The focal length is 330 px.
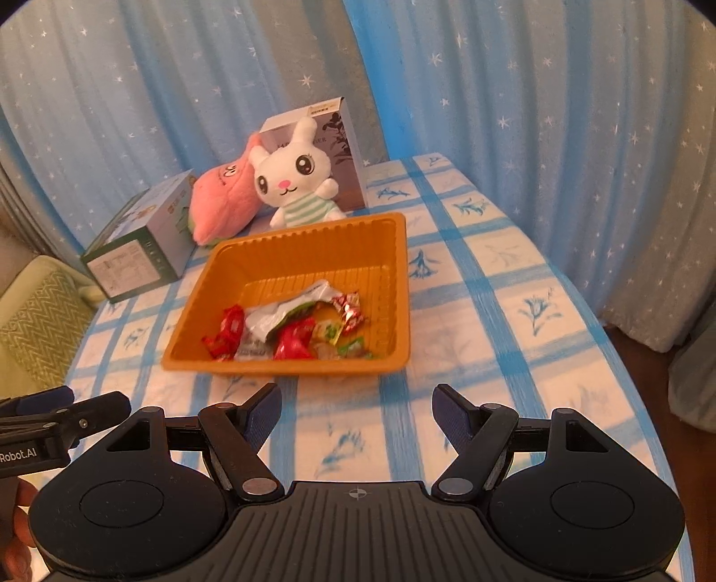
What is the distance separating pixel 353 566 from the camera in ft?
0.13

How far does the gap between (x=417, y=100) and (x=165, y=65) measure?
2.011 ft

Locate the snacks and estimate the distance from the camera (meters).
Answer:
[296,327], 0.365 meters

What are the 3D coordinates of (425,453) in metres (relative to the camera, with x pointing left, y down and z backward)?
(-0.059, 0.125, -0.268)

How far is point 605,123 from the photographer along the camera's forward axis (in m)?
0.52

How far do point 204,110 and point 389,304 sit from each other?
0.67 metres

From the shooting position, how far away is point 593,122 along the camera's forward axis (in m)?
0.53

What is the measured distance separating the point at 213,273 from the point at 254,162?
19.1cm

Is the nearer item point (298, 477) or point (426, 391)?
point (298, 477)

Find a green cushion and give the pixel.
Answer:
(36, 323)

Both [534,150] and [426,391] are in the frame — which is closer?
[426,391]

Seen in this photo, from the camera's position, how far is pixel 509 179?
0.67 m

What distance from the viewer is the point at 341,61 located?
52.3 cm

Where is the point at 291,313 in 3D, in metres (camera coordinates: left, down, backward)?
(0.073, 0.004, -0.370)

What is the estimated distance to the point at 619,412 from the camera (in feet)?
0.76

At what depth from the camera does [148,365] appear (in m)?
0.42

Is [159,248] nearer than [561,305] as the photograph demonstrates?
No

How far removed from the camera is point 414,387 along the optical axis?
0.32m

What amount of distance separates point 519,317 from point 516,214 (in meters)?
0.50
